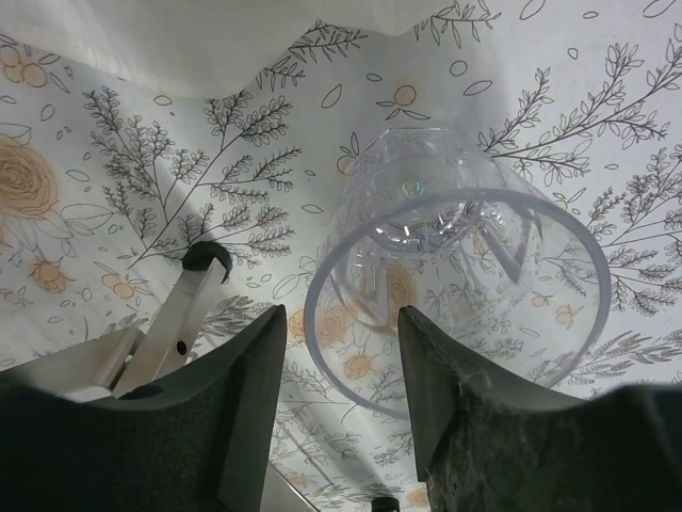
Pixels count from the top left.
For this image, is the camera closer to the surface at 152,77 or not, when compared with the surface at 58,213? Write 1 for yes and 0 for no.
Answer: 1
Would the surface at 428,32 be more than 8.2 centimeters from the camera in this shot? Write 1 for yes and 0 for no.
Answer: 1
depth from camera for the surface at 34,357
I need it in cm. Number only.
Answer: 25
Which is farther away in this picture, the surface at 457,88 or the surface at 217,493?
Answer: surface at 457,88
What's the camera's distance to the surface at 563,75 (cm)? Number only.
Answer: 16
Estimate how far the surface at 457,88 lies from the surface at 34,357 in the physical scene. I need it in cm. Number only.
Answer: 28
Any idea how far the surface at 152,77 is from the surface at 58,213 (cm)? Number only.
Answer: 9
